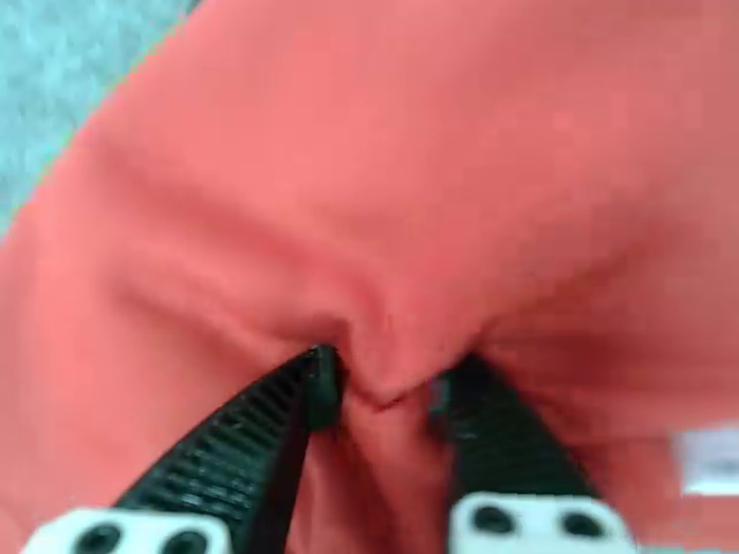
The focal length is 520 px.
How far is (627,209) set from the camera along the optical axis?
98 millimetres

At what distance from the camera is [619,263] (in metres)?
0.103

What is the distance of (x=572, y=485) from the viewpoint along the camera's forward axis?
3.25 inches

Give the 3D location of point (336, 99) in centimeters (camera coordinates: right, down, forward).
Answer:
(-0.4, -3.3, 9.9)

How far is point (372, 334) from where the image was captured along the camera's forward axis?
0.374 ft

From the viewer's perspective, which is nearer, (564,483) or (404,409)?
(564,483)

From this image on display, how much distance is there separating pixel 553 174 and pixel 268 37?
5.8 centimetres

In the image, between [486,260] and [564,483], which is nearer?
[564,483]

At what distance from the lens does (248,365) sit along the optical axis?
5.03 inches

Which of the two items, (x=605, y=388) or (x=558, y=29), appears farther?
(x=605, y=388)

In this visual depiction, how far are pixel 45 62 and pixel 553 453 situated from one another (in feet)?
0.364

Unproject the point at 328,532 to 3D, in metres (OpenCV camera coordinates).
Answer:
(-0.007, 0.062, 0.125)

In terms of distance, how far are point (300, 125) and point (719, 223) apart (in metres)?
0.081

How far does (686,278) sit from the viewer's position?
0.332ft

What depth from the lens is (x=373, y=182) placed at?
103 mm

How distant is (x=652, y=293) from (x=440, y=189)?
0.047 m

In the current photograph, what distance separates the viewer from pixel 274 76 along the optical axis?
99 mm

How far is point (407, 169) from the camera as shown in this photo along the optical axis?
0.332 feet

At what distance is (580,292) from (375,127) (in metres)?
0.053

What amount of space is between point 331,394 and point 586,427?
56mm

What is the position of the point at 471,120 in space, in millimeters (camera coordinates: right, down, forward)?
(21, -28, 98)
